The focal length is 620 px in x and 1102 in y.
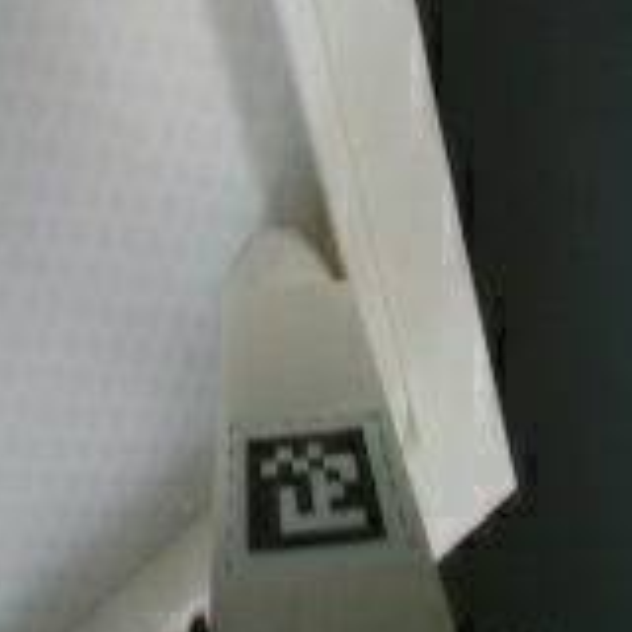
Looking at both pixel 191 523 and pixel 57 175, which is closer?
pixel 57 175

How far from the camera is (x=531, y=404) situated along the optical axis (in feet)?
0.65

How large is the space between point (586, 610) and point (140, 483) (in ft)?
0.49

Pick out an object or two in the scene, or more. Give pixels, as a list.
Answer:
- tagged leg (310, 511)

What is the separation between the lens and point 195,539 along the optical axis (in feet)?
0.59

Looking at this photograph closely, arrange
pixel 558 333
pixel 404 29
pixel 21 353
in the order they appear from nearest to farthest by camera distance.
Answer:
pixel 404 29 < pixel 21 353 < pixel 558 333

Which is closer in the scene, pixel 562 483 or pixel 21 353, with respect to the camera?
pixel 21 353

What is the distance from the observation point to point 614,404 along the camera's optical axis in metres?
0.20

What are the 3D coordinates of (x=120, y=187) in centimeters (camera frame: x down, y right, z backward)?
(-1.9, -5.2, -16.6)

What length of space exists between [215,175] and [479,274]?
0.08 meters

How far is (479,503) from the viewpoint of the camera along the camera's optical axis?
0.17m

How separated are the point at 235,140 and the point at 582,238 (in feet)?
0.34

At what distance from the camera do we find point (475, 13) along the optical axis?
0.577ft

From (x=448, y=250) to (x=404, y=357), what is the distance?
0.060 ft

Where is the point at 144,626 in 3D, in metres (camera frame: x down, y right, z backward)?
(0.049, -0.048, -0.170)

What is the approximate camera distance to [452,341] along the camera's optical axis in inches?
6.27

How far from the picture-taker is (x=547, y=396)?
0.652 feet

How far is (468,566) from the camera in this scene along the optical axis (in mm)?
205
